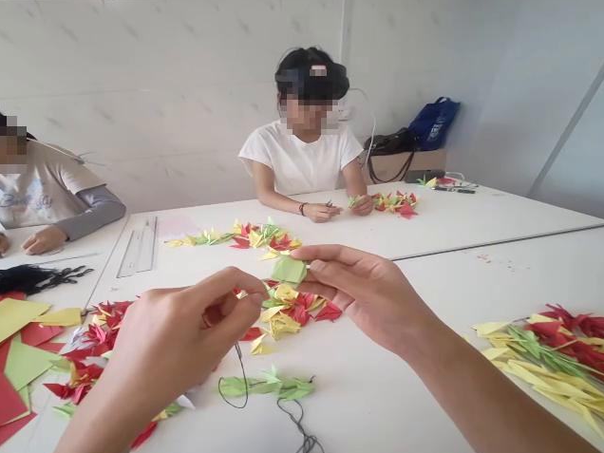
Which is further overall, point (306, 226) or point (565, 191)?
point (565, 191)

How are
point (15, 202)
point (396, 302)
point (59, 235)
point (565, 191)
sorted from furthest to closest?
point (565, 191), point (15, 202), point (59, 235), point (396, 302)

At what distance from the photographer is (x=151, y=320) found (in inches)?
6.33

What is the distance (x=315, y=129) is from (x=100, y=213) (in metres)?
0.840

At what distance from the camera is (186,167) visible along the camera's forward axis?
77.70 inches

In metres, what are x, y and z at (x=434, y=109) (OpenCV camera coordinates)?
(0.763, -0.883, 2.002)

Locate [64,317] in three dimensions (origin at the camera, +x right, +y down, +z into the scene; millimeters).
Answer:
(-428, 215, 480)

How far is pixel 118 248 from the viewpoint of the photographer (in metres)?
0.757

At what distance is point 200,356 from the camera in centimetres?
16.6

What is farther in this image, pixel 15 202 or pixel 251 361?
pixel 15 202

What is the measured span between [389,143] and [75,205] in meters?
1.842

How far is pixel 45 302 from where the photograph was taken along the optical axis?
20.79 inches

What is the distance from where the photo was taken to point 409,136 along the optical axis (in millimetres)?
2140

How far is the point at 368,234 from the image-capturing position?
78.5 cm

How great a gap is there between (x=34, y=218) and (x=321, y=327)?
1.090 metres

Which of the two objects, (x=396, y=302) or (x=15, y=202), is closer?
(x=396, y=302)

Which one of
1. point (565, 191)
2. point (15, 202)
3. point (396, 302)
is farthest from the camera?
point (565, 191)

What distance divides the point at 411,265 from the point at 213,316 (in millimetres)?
566

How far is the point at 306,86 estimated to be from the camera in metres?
0.880

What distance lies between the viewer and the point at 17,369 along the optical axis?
0.372 metres

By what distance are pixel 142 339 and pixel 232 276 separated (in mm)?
73

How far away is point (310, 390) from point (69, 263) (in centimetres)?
69.8

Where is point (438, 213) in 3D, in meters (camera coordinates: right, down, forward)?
(0.388, -0.042, 0.918)
